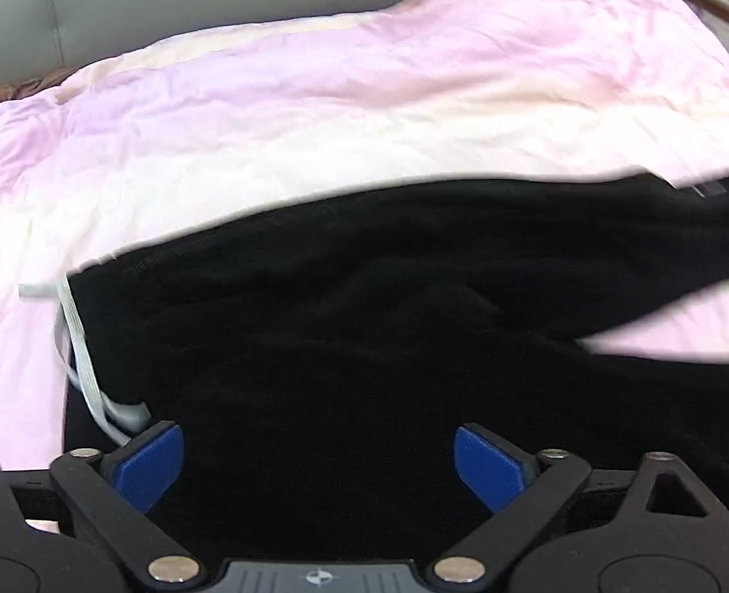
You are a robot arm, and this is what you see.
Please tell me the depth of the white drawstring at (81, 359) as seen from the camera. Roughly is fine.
The white drawstring at (81, 359) sits about 13 inches away.

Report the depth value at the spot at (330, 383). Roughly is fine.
The spot at (330, 383) sits about 13 inches away.

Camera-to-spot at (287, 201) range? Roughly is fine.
19 inches from the camera.

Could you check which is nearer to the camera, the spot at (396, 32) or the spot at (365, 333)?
The spot at (365, 333) is closer to the camera.

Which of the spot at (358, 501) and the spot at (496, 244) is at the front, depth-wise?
Looks like the spot at (358, 501).

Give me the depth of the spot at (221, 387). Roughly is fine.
Roughly 13 inches from the viewpoint.

